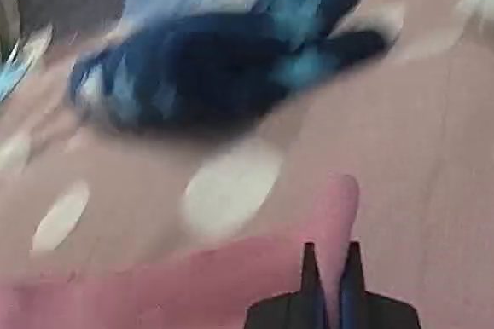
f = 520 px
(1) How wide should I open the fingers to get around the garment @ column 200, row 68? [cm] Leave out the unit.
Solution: 8.0
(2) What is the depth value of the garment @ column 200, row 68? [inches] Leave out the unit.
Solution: 13.6
